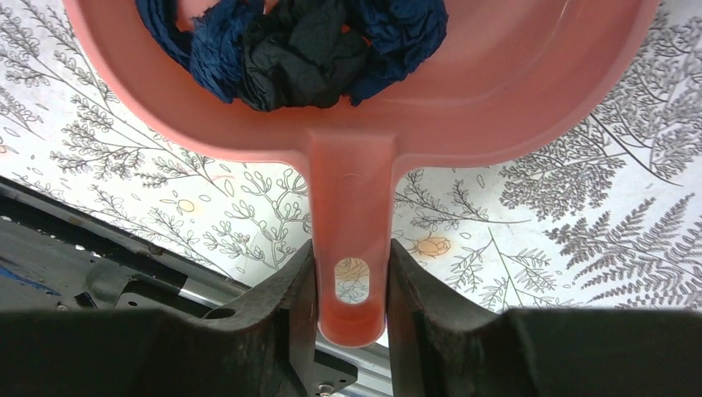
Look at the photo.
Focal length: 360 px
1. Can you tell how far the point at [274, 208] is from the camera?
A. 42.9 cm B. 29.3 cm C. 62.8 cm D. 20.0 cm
D
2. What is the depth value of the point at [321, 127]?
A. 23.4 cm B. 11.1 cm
B
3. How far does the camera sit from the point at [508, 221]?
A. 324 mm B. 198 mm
B
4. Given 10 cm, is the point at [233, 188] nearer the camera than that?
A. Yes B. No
B
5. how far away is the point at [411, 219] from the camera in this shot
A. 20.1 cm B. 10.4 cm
A
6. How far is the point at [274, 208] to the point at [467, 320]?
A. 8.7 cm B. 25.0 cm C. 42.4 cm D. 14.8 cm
D
